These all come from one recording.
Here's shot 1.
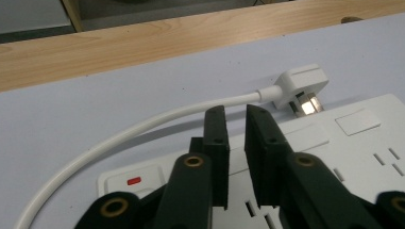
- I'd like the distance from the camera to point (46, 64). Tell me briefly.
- Somewhere near 9.3 in.
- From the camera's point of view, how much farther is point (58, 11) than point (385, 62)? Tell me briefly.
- Point (58, 11) is 35.1 in farther back.
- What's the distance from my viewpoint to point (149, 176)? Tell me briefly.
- 4.8 in.
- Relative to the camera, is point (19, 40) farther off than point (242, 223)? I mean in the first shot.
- yes
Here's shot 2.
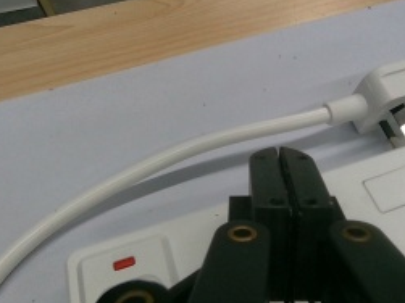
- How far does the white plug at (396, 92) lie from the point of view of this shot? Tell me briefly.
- The white plug at (396, 92) sits about 5.4 in away.
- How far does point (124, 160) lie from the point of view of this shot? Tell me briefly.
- Roughly 6.7 in.
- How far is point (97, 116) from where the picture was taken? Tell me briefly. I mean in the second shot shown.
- 7.3 in from the camera.
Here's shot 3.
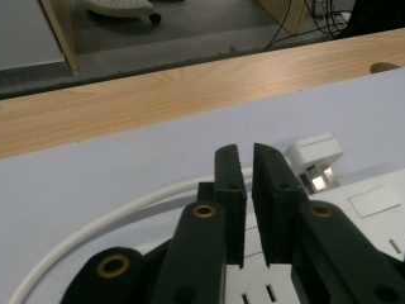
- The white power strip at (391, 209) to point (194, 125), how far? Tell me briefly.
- Around 6.0 in, point to point.
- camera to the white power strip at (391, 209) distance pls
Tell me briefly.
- I'd estimate 6.2 in.
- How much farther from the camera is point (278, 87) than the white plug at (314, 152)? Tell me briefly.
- Close to 4.9 in.
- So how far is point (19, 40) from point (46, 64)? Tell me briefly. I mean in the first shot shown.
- My estimate is 48.1 in.
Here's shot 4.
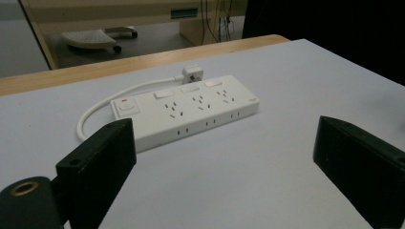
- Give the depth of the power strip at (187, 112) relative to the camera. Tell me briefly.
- 11.5 in, roughly.
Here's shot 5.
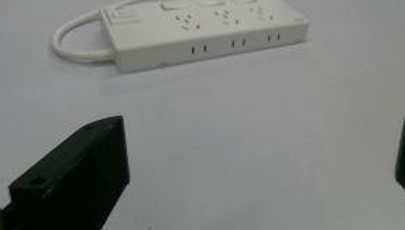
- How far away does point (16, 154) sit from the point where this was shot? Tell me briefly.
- I'd say 8.4 in.
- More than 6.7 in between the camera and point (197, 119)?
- yes
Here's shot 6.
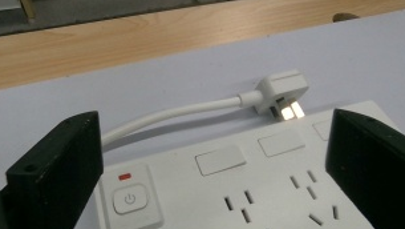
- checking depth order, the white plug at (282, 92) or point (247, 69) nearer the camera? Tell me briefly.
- The white plug at (282, 92) is in front.
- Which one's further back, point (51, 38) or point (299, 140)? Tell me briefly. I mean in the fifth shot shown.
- I'd go with point (51, 38).
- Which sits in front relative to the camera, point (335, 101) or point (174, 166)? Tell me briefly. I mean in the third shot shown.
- The closer one is point (174, 166).
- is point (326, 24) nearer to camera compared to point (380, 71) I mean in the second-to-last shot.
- no
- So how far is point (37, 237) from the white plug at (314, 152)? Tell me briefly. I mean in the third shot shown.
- About 7.1 in.
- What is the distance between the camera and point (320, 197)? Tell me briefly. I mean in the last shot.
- Estimated at 6.9 in.
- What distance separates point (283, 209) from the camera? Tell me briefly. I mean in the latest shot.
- About 6.6 in.
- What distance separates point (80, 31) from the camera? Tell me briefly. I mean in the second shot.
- Its depth is about 10.2 in.
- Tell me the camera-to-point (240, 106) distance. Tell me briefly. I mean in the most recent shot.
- Roughly 8.7 in.
